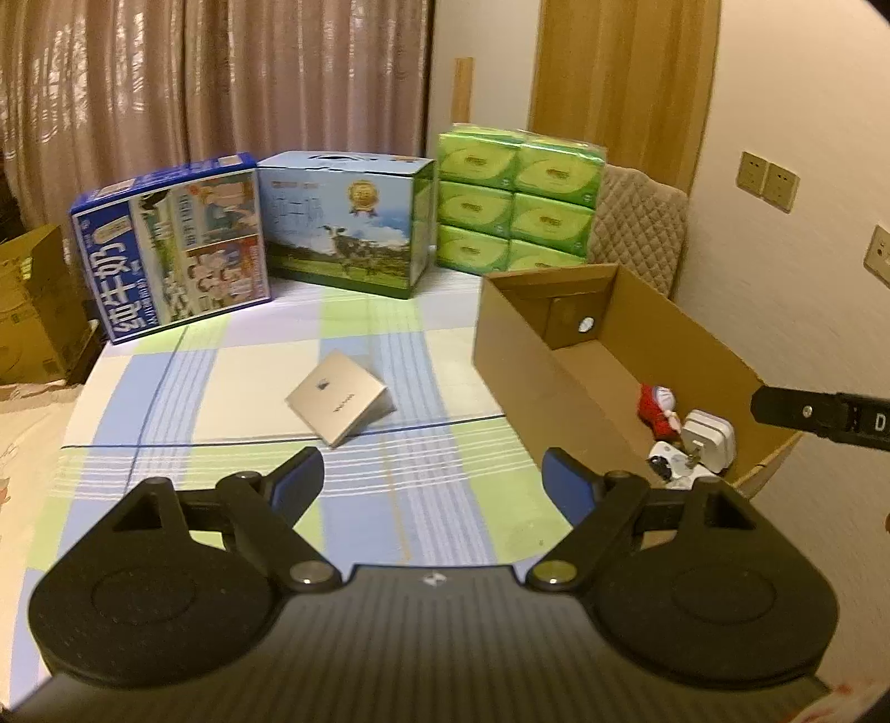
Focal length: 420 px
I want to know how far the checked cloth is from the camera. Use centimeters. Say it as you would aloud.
forty-six centimetres
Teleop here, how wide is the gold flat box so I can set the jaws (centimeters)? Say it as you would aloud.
nine centimetres
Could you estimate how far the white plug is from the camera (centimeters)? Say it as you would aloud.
thirty-six centimetres
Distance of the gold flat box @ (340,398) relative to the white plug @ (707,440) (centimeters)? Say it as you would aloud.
thirty-nine centimetres
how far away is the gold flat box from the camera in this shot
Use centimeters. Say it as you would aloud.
forty-three centimetres
